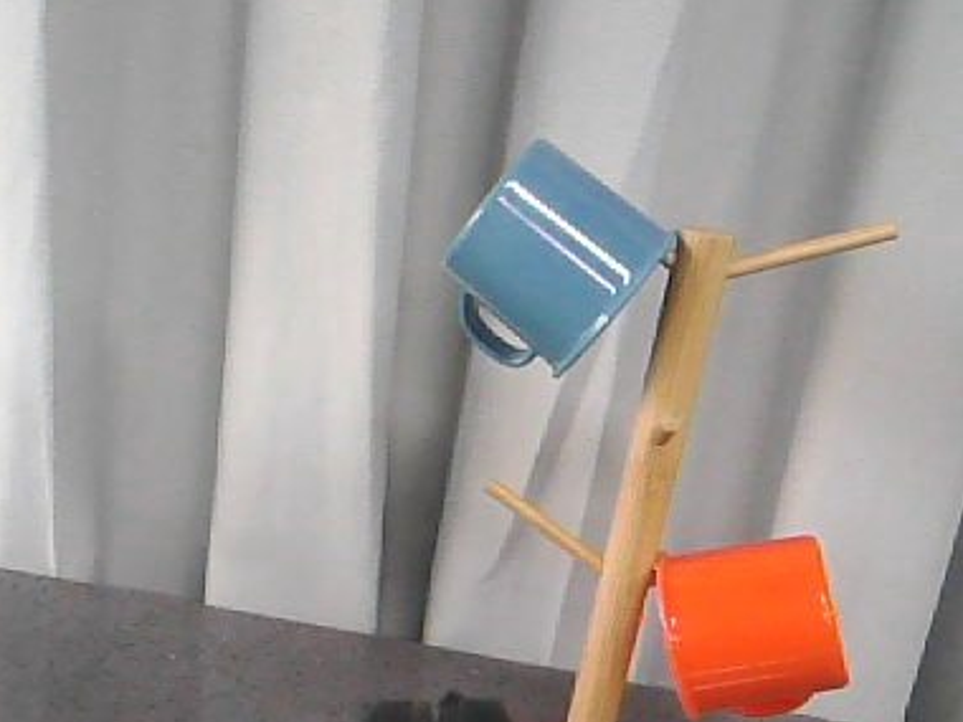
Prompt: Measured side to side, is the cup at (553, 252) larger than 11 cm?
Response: No

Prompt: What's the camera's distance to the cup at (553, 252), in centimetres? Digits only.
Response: 47.0

